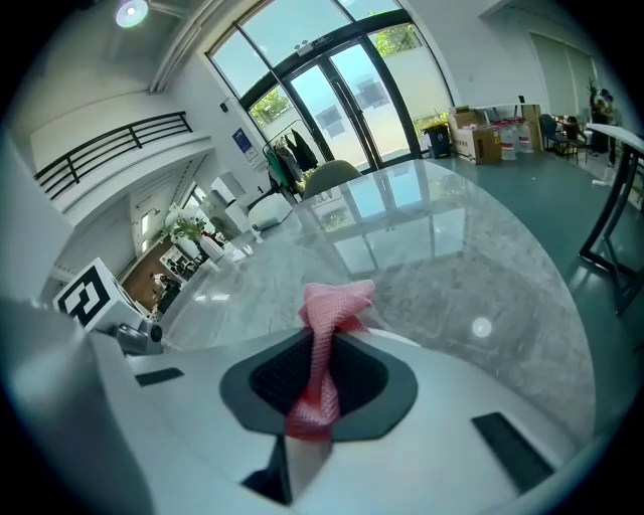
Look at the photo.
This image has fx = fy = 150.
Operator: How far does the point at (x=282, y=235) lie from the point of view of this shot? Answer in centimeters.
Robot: ~37.0 cm
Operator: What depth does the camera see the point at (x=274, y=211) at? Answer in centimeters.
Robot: ~44.7 cm
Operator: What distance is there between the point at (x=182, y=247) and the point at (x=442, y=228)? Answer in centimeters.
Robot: ~710.6 cm
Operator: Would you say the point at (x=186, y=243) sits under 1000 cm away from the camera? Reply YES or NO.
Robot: YES
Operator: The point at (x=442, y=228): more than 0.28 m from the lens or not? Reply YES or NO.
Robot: NO
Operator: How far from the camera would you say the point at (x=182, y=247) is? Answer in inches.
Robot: ~180.1 in
